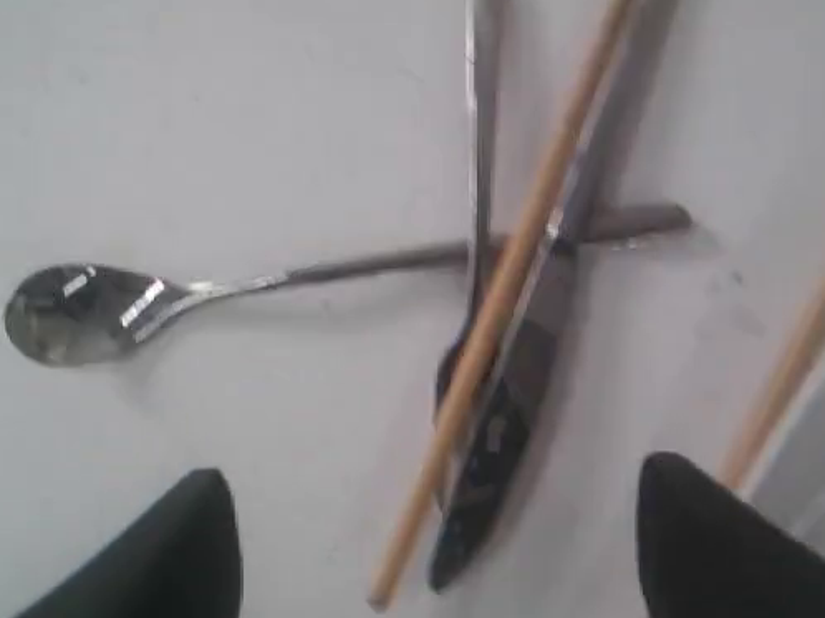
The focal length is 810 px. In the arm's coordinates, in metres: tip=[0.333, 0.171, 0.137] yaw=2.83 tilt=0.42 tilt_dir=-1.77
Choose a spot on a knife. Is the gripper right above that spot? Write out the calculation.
Knife: at (494, 438)
Going straight down, the gripper lands at: (430, 480)
Error right in the picture ≈ 0.019 m
Error up in the picture ≈ 0.013 m
Picture right, in the arm's axes = (cos(yaw), sin(yaw)) = (cos(2.83), sin(2.83)) = (-0.952, 0.307)
Picture up, in the arm's axes = (-sin(yaw), cos(yaw)) = (-0.307, -0.952)
Move = error right × picture right + error up × picture up = 0.019 × (-0.952, 0.307) + 0.013 × (-0.307, -0.952) = (-0.022, -0.007) m
Target = tip + move = (0.333, 0.171) + (-0.022, -0.007) = (0.311, 0.164) m
Length of the move = √((-0.022)² + (-0.007)²) = 0.023 m
Lined up (within 0.02 m)? 0.023 ≥ 0.02, so no
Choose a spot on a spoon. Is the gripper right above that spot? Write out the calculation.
Spoon: at (85, 309)
Going straight down, the gripper lands at: (430, 480)
Error right in the picture ≈ -0.112 m
Error up in the picture ≈ 0.051 m
Picture right, in the arm's axes = (cos(yaw), sin(yaw)) = (cos(2.83), sin(2.83)) = (-0.952, 0.307)
Picture up, in the arm's axes = (-sin(yaw), cos(yaw)) = (-0.307, -0.952)
Move = error right × picture right + error up × picture up = -0.112 × (-0.952, 0.307) + 0.051 × (-0.307, -0.952) = (0.091, -0.083) m
Target = tip + move = (0.333, 0.171) + (0.091, -0.083) = (0.424, 0.088) m
Length of the move = √(0.091² + (-0.083)²) = 0.123 m
Lined up (within 0.02 m)? 0.123 ≥ 0.02, so no
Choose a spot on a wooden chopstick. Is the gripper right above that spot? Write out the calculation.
Wooden chopstick: at (499, 302)
Going straight down, the gripper lands at: (430, 480)
Error right in the picture ≈ 0.020 m
Error up in the picture ≈ 0.055 m
Picture right, in the arm's axes = (cos(yaw), sin(yaw)) = (cos(2.83), sin(2.83)) = (-0.952, 0.307)
Picture up, in the arm's axes = (-sin(yaw), cos(yaw)) = (-0.307, -0.952)
Move = error right × picture right + error up × picture up = 0.020 × (-0.952, 0.307) + 0.055 × (-0.307, -0.952) = (-0.036, -0.046) m
Target = tip + move = (0.333, 0.171) + (-0.036, -0.046) = (0.297, 0.125) m
Length of the move = √((-0.036)² + (-0.046)²) = 0.058 m
Lined up (within 0.02 m)? 0.058 ≥ 0.02, so no
